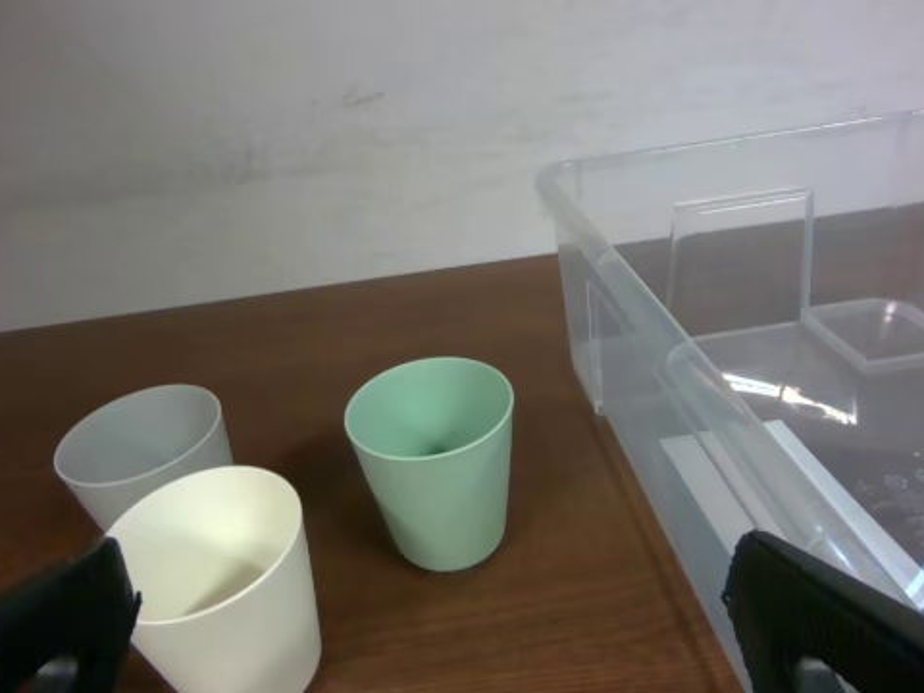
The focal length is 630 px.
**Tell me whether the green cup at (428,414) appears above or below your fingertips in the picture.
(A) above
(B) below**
(A) above

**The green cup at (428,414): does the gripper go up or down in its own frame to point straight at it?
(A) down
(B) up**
(A) down

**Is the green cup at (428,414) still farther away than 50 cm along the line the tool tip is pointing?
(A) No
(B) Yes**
(A) No

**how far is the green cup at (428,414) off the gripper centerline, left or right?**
0.4 cm left

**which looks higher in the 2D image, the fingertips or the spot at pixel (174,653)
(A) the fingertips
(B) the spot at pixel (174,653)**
(A) the fingertips

